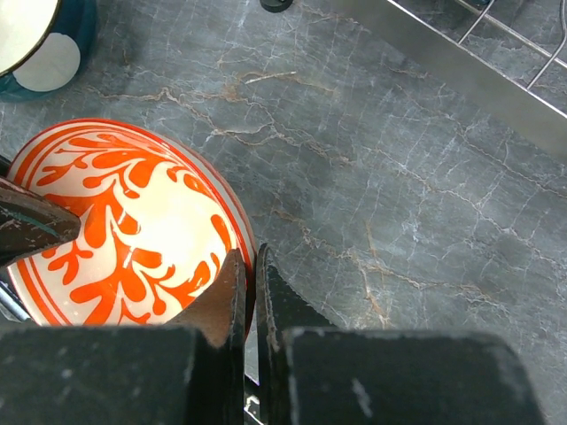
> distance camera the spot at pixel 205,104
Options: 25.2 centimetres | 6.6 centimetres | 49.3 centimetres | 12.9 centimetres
25.2 centimetres
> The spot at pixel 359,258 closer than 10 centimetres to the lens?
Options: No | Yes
No
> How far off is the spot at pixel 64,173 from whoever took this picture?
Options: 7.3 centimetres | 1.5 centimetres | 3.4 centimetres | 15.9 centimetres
15.9 centimetres
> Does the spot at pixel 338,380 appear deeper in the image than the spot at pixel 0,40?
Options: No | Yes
No
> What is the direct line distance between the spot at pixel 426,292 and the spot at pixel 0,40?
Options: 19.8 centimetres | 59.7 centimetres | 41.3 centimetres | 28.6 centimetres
28.6 centimetres
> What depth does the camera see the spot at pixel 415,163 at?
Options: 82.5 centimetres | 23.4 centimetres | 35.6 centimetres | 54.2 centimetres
23.4 centimetres
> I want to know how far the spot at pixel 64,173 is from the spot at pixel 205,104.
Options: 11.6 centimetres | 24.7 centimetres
11.6 centimetres
